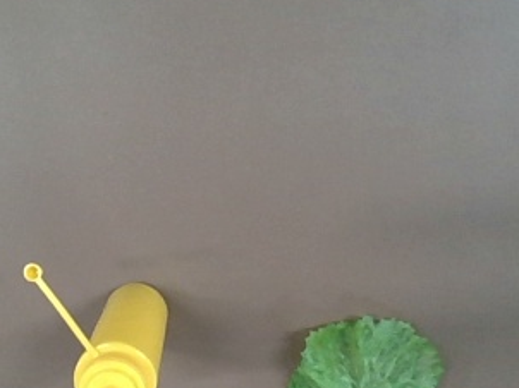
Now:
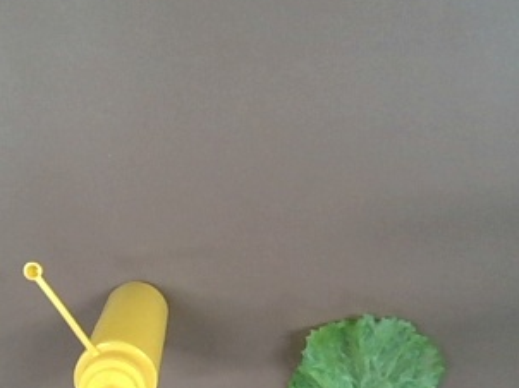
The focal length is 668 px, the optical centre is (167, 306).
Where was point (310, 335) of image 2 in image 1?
[309, 336]
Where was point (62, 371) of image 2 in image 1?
[62, 372]
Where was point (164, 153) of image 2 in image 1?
[163, 155]
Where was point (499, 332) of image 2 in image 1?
[498, 333]
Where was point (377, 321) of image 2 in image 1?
[376, 323]
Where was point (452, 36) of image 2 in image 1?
[451, 38]
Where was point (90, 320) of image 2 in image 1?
[90, 321]
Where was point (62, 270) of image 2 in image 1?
[62, 271]
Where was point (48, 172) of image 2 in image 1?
[48, 174]
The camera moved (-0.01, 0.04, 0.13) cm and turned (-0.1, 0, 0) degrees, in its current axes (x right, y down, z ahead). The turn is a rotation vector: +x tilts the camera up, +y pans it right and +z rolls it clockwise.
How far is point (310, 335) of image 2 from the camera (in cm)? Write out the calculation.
In image 1: (309, 336)
Lens distortion: small
Corrected for the turn = (309, 336) rotated by (0.1, 0, 0) degrees = (309, 335)
Shift in x = 309 - 310 = -1 px, too small to triangulate
Depth: about 48.7 cm
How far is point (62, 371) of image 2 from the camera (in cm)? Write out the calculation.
In image 1: (62, 372)
Lens distortion: small
Corrected for the turn = (62, 372) rotated by (0.1, 0, 0) degrees = (62, 371)
Shift in x = 62 - 62 = 0 px, too small to triangulate
Depth: about 52.4 cm
